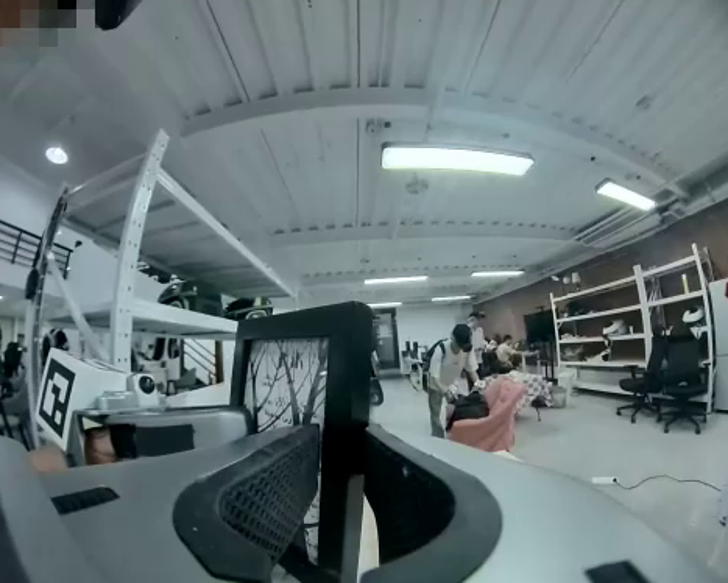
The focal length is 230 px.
Q: which is nearer, point [237, 251] or point [309, 282]
Reply in plain English.
A: It's point [237, 251].
Q: Work out how far point [220, 181] is from the camera's viewpoint. Measure in m. Reply in plain English.
A: Approximately 1.97 m.
Q: Is there a pink armchair in this image? Answer yes or no.
A: Yes
